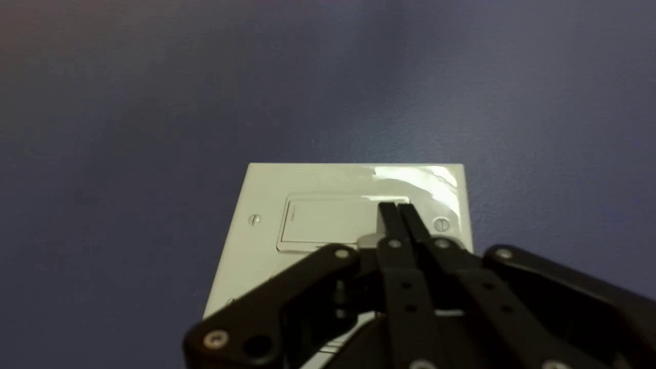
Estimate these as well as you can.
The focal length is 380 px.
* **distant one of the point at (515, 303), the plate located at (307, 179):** The plate located at (307, 179)
